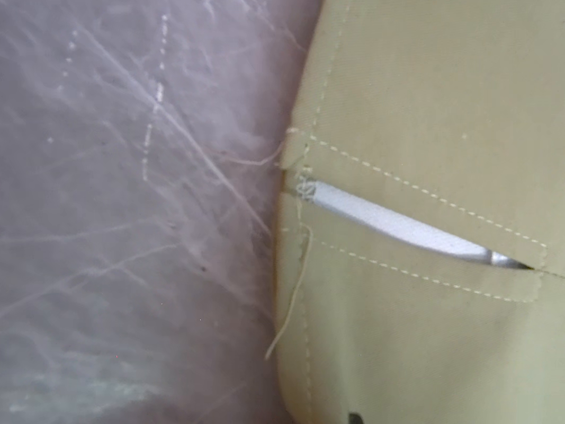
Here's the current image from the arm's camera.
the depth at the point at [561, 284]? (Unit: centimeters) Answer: In this image, the depth of the point at [561, 284] is roughly 9.6 centimeters.
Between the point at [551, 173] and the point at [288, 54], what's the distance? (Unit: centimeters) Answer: Measured point to point, the point at [551, 173] and the point at [288, 54] are 8.6 centimeters apart.
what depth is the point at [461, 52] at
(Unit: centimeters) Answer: The point at [461, 52] lies at roughly 9.9 centimeters from the camera.
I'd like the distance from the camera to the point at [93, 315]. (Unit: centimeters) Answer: The point at [93, 315] sits 9.0 centimeters from the camera.
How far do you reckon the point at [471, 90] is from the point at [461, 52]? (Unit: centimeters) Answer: Between the point at [471, 90] and the point at [461, 52], the distance is 1.1 centimeters.
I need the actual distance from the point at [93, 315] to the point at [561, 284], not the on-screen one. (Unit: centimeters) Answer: A string stretched from the point at [93, 315] to the point at [561, 284] would measure 12.9 centimeters.
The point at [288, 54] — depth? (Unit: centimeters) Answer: The depth of the point at [288, 54] is 10.3 centimeters.
